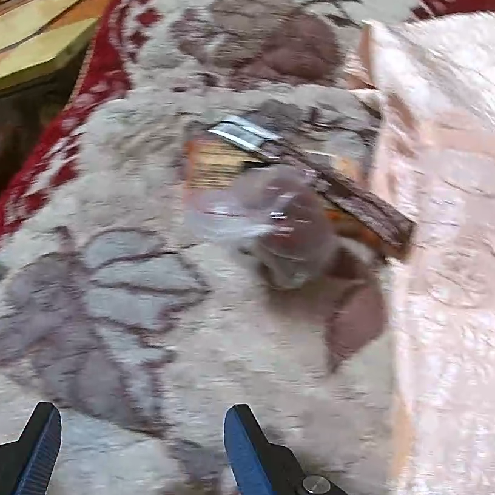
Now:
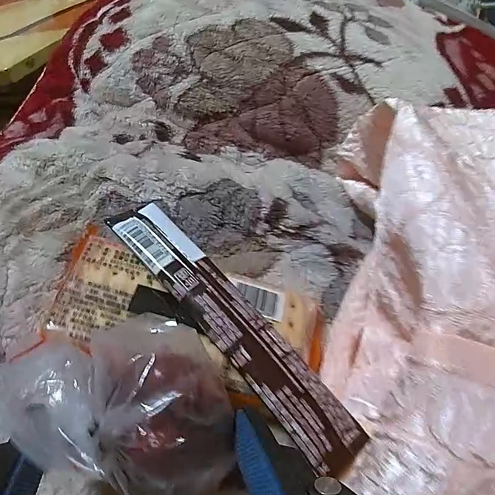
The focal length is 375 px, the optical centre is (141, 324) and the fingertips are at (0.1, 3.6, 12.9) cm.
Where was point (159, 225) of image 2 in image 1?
[243, 125]
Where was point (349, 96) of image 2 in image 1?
[342, 28]
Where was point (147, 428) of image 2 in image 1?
[282, 216]
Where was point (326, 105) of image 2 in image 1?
[327, 38]
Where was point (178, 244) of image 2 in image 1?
[260, 133]
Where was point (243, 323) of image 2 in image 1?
[316, 166]
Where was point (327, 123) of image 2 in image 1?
[331, 51]
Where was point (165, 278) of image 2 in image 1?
[258, 153]
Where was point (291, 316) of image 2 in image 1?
[346, 167]
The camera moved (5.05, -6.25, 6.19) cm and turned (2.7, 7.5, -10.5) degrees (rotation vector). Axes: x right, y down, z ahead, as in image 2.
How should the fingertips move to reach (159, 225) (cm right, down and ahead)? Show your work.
In image 1: (243, 125)
Lens distortion: too large to triangulate
Depth ≈ 16.2 cm
Right of the camera = (x - centre x) · depth / focal length = (159 - 141) · 16.2 / 375 = 0.8 cm
Down from the camera = (y - centre y) · depth / focal length = (225 - 324) · 16.2 / 375 = -4.3 cm
From the fingertips = (right, down, depth) - fingertips = (0.8, -4.3, 16.2) - (0.1, 3.6, 12.9) = (0.7, -7.9, 3.3) cm
Between the fingers? no
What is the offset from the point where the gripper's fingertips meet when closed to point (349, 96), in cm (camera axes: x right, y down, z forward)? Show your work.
In image 1: (342, 28)
Lens distortion: too large to triangulate
Depth ≈ 19.7 cm
Right of the camera ≈ 14.6 cm
Down from the camera ≈ -16.1 cm
From the fingertips = (right, down, depth) - fingertips = (14.6, -16.1, 19.7) - (0.1, 3.6, 12.9) = (14.5, -19.7, 6.8) cm
Between the fingers? no
